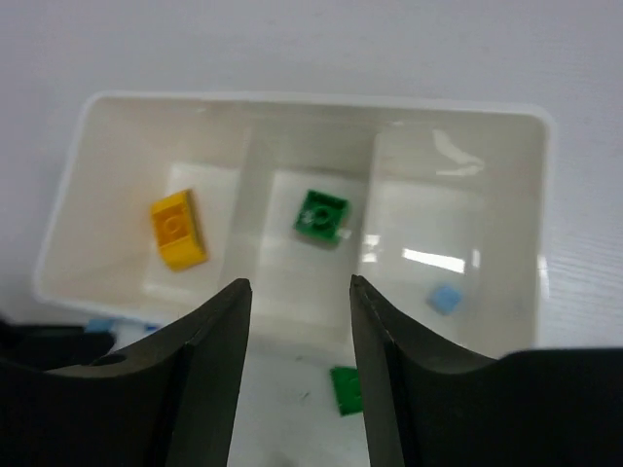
* **gripper tip distance to the yellow lego:** 17.5cm
